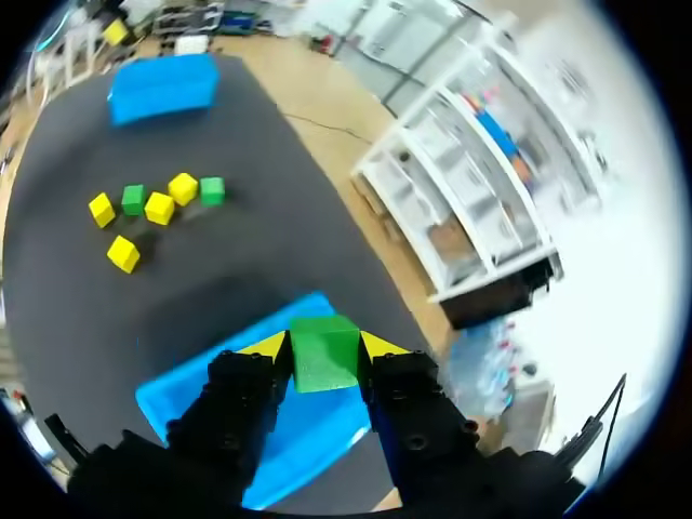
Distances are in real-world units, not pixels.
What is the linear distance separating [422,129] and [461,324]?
55.50 inches

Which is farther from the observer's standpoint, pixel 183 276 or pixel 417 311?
pixel 417 311

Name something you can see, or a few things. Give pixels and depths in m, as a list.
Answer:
- held green cube (324, 353): 0.107 m

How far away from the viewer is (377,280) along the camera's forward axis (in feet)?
1.242

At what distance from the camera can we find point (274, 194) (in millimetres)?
352

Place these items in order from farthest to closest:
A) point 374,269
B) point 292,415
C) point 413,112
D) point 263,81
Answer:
point 263,81 > point 413,112 > point 374,269 > point 292,415

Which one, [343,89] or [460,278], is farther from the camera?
[343,89]

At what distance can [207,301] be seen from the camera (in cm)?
24.3

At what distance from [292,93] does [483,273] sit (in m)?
2.167

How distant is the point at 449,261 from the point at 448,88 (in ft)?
3.831

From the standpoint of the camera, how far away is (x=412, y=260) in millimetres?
1531

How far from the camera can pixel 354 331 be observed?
4.41 inches

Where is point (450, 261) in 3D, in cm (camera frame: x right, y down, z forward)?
(83.3, 5.8, 147.8)

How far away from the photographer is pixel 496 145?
85.4 centimetres

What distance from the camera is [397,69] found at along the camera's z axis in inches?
95.70

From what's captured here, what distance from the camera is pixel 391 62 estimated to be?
2.413 metres

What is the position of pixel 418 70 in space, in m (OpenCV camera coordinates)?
(1.189, -2.526, 2.247)

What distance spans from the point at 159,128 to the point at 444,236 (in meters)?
1.592
